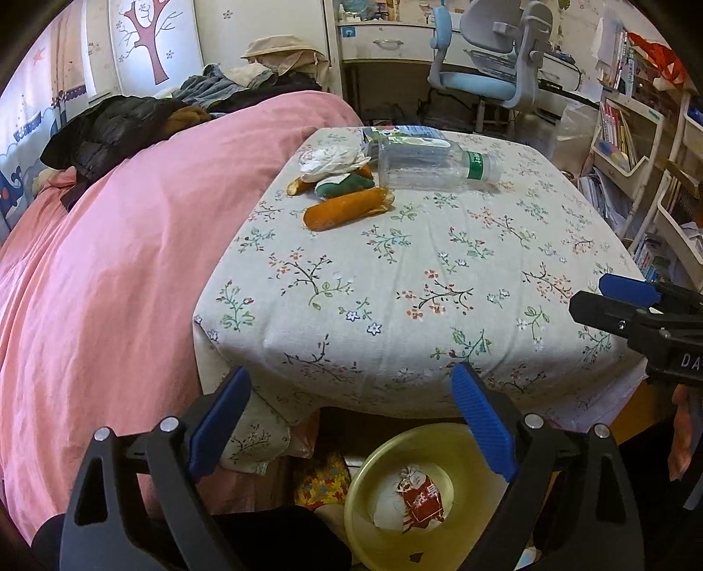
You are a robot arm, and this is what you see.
Cropping away the upper part of the picture bit by bit, which of the red-and-white wrapper or the orange peel is the last to remain?
=> The red-and-white wrapper
Suppose a cable pulls the red-and-white wrapper and the orange peel toward the lens at the same speed. Does the orange peel arrive first?
=> Yes
Which is safer from a crop that removes the bottom part of the photo, the orange peel or the red-and-white wrapper?
=> The orange peel
If the true camera distance of the red-and-white wrapper were mistakenly recorded as the distance of the orange peel, would the recorded value for the orange peel be too high or too low?
=> Too high
